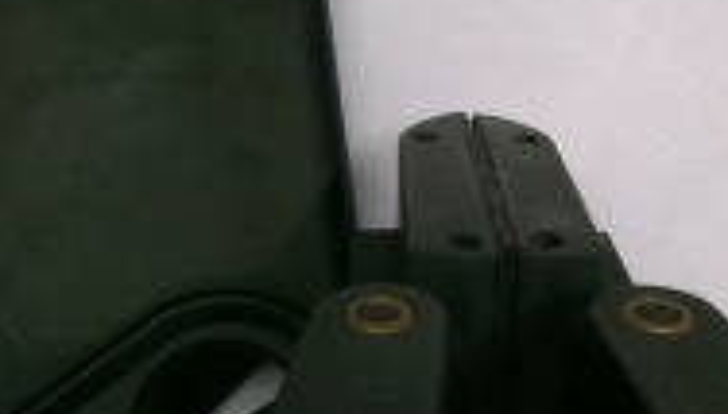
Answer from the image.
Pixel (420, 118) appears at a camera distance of 119mm.
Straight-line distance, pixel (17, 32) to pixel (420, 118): 53mm.
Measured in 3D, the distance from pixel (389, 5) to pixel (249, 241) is 45mm.
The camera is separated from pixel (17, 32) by 104mm.
